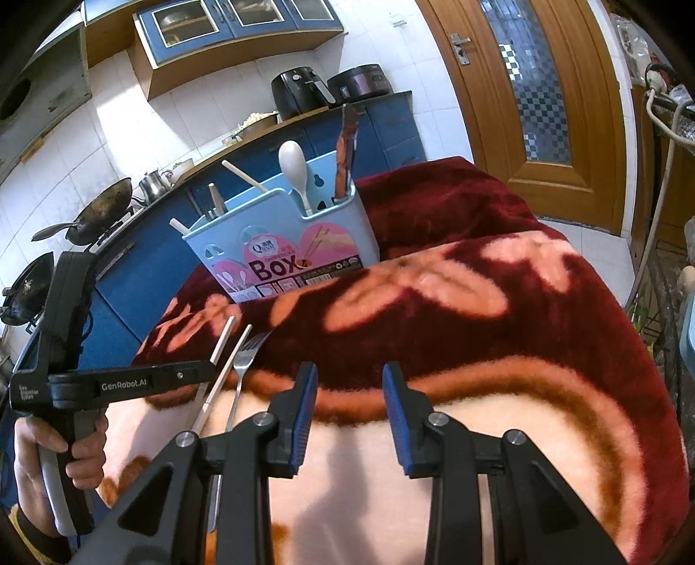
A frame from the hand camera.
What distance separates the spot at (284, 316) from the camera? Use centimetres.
24.2 centimetres
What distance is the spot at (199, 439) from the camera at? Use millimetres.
65 millimetres
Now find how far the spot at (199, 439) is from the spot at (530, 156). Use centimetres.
150.8 centimetres
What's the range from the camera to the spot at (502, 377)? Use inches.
4.8 inches
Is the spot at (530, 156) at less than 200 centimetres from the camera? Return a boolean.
true
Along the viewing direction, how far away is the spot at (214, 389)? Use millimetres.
193 millimetres
